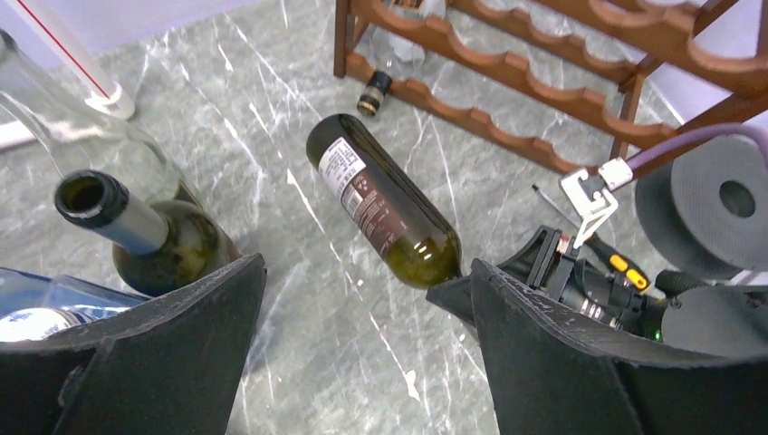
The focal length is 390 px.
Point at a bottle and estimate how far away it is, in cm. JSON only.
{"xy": [411, 236], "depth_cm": 35.9}
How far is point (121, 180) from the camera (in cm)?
32.2
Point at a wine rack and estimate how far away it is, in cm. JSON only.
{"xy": [657, 27], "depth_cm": 33.5}
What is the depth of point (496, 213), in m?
0.540
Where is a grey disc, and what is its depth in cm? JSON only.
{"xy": [721, 171], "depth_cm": 53.5}
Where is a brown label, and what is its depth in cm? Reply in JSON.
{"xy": [369, 207], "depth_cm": 37.9}
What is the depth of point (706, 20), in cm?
49.0
